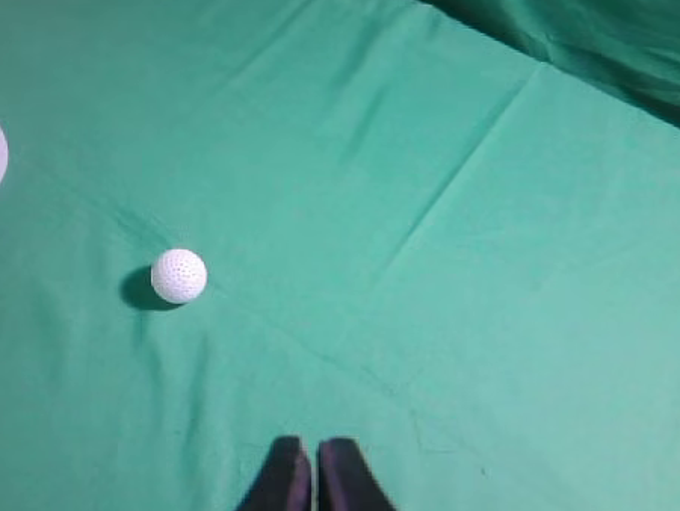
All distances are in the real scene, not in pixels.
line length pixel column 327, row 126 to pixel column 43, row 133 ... 247 millimeters.
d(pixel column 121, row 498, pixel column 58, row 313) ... 151 millimeters.
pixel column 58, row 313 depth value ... 550 millimeters.
